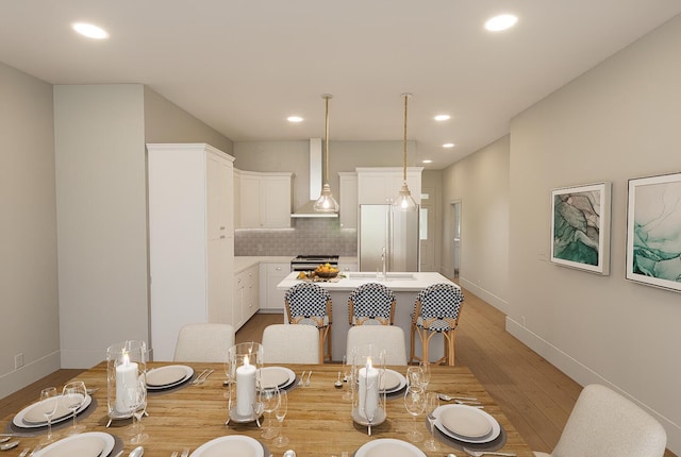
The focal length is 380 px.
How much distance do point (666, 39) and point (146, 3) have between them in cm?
355

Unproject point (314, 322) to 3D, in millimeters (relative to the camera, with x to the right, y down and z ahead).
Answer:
(-247, 893, 3602)

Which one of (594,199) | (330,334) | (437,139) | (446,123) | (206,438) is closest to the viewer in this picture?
(206,438)

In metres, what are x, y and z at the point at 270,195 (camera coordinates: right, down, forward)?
(-1.18, -0.57, 6.42)

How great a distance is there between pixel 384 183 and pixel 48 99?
4308 millimetres

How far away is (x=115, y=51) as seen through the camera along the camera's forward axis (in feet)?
10.3

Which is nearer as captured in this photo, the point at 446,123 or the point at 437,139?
the point at 446,123

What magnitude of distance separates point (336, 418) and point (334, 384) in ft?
1.03

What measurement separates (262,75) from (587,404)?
3535mm

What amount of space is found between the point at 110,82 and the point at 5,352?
2.68 m

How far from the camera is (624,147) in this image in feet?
10.1

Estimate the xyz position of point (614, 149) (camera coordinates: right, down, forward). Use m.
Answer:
(2.31, -0.67, 3.21)

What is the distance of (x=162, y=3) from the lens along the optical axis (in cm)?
244

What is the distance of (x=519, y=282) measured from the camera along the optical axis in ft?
16.2

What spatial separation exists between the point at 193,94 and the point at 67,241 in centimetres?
204

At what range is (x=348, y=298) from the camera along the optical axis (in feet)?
13.1

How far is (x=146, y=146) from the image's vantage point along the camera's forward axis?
153 inches

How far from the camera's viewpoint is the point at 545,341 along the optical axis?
4.30 m

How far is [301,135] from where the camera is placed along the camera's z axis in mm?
6281

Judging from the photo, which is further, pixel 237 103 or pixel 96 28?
pixel 237 103

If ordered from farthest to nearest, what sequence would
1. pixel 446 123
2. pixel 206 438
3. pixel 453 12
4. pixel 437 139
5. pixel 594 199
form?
pixel 437 139, pixel 446 123, pixel 594 199, pixel 453 12, pixel 206 438

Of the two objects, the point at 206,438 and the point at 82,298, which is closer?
the point at 206,438

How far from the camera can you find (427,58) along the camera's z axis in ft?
10.8
